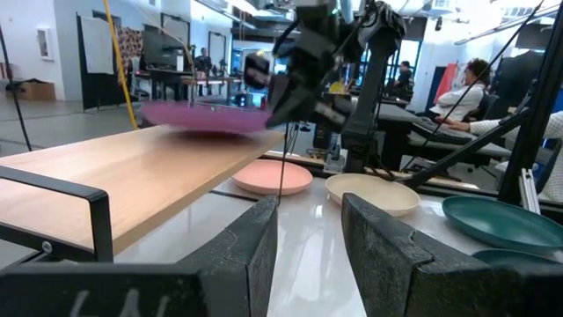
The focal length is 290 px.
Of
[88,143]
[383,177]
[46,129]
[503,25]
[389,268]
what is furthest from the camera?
[503,25]

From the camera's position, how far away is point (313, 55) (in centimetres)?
39.2

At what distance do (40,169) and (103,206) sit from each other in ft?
0.532

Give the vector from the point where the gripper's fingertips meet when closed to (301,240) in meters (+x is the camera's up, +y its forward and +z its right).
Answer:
(-0.109, 0.348, 0.018)

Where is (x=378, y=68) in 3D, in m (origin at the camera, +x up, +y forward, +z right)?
(0.222, 0.681, 0.228)

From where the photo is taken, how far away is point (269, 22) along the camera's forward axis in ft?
16.190

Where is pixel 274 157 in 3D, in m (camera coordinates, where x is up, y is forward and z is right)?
(0.011, 0.825, -0.026)

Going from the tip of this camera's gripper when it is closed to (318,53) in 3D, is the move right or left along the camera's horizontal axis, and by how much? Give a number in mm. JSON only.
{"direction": "right", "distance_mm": 38}

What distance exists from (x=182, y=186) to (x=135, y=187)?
0.040m

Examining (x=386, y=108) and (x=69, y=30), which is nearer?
(x=386, y=108)

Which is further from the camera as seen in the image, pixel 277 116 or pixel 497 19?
pixel 497 19

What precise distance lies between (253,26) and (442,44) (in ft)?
10.741

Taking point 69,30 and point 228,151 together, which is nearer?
point 228,151

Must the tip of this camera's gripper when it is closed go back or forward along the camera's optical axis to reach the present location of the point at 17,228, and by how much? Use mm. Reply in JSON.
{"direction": "forward", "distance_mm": 73}

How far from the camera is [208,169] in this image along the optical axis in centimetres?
31.1

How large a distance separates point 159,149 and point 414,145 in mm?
952

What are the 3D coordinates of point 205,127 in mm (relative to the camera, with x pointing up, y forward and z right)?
(45, 382, -105)

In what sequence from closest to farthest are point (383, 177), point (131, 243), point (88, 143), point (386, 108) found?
point (131, 243)
point (88, 143)
point (383, 177)
point (386, 108)

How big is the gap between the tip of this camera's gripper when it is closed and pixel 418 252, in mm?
52

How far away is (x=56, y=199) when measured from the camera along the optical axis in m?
0.220

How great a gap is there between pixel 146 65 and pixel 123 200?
4028mm

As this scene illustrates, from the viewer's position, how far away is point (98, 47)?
4.770m

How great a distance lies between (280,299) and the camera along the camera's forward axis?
33.6 cm

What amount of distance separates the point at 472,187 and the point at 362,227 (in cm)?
83.7

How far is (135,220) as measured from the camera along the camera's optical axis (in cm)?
20.1

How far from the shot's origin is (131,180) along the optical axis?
26.7 centimetres

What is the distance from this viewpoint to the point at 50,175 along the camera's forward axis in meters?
0.260
